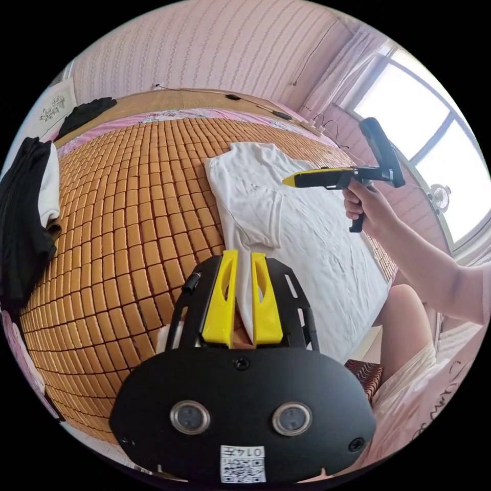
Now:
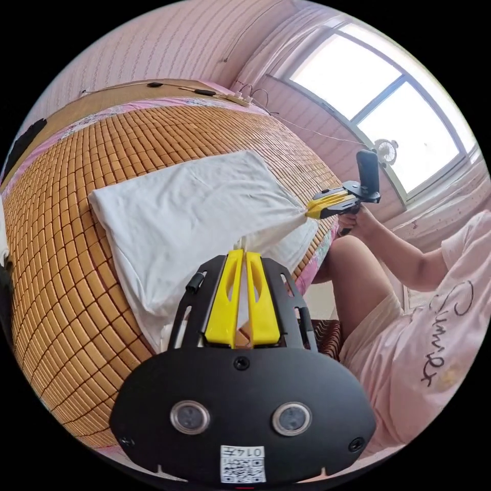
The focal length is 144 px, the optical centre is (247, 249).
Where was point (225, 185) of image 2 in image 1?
[323, 222]
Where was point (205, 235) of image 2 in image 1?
[311, 268]
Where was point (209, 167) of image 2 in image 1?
[309, 200]
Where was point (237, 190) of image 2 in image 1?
[332, 229]
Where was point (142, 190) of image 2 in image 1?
[255, 207]
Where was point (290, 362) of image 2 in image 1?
on the gripper
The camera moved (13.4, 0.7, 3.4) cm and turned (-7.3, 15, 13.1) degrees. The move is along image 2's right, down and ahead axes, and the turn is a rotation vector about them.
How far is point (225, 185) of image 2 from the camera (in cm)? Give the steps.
Same point in image 1: (323, 222)
Lens distortion: too large to triangulate
Depth ≈ 33.1 cm
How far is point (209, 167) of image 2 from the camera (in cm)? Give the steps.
Same point in image 1: (309, 200)
Lens distortion: too large to triangulate
Depth ≈ 33.5 cm
